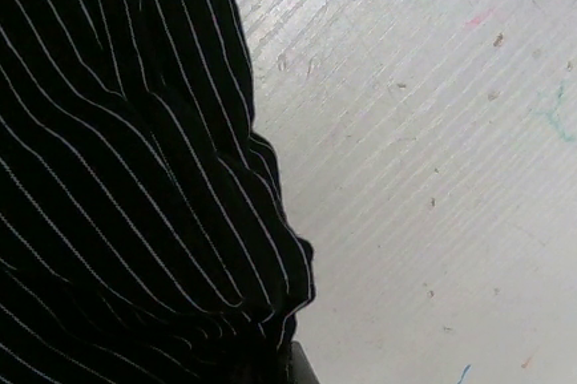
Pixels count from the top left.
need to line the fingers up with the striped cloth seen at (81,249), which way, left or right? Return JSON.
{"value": "left"}

